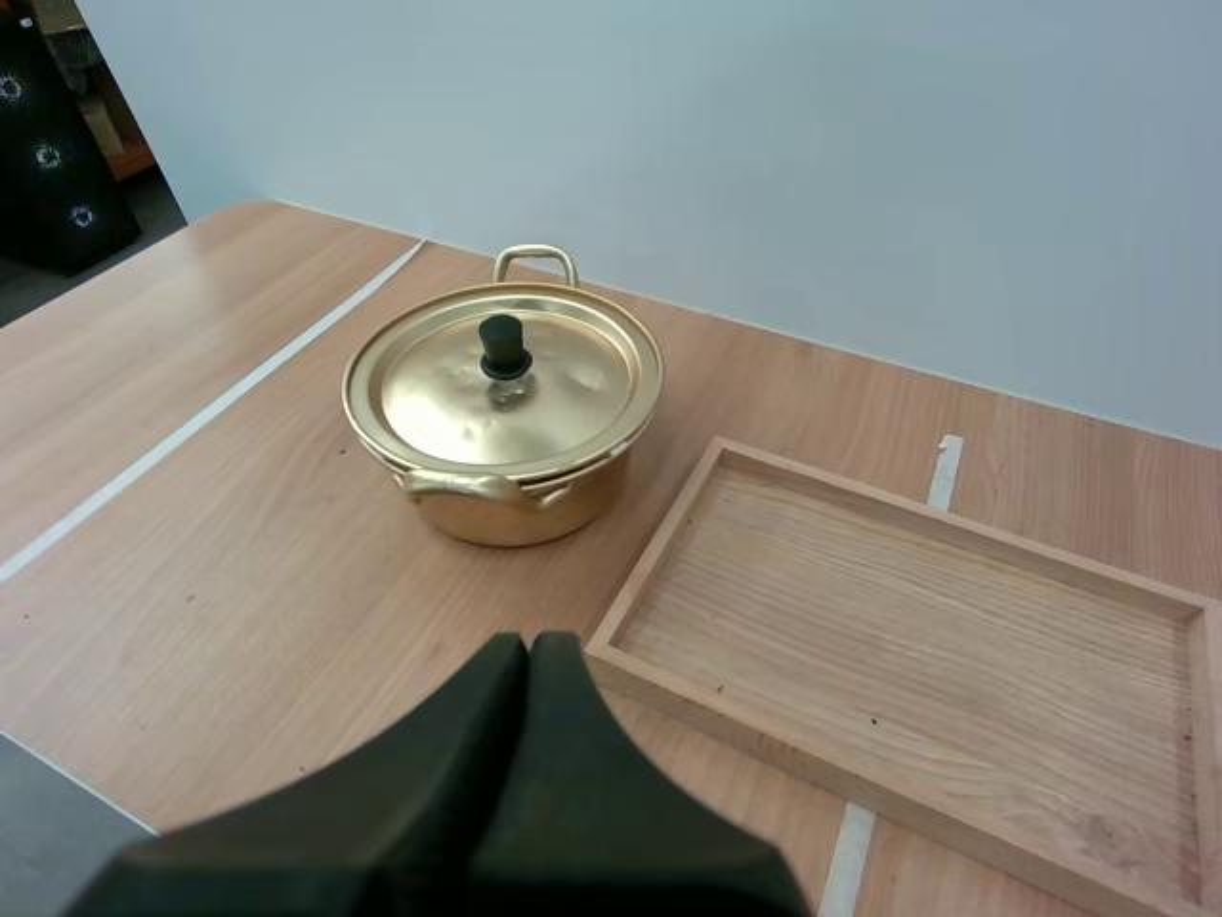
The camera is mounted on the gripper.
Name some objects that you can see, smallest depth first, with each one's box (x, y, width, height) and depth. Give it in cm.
wooden tray: [588, 439, 634, 478]; 32.8 cm
gold pot with lid: [344, 245, 319, 301]; 37.3 cm

